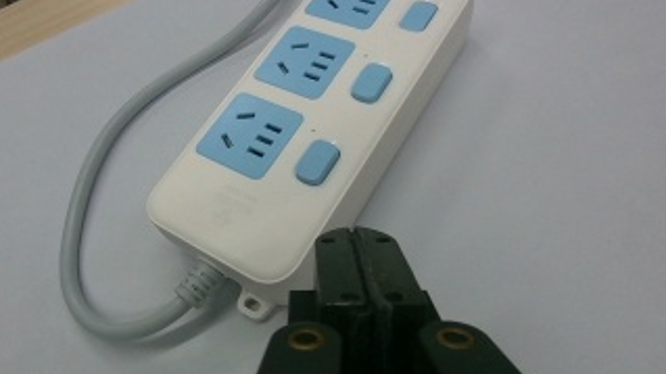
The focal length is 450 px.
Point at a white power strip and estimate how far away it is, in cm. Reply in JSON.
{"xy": [270, 180], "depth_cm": 17.1}
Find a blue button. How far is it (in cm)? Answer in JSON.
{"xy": [320, 157], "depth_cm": 16.9}
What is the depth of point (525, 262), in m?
0.170
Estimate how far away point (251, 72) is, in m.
0.198
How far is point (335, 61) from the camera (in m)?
0.190
